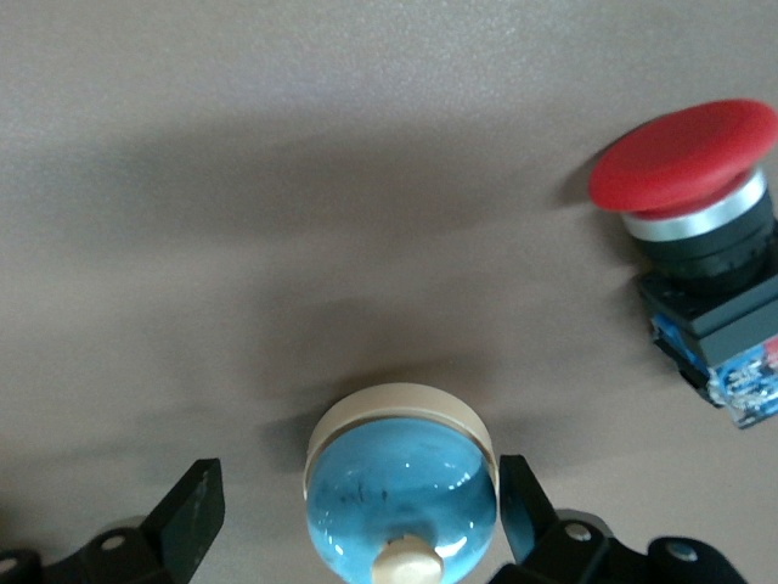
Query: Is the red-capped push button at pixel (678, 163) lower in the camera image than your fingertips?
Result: No
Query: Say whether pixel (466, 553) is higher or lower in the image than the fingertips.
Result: Lower
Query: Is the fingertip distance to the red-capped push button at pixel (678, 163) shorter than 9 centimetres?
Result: No
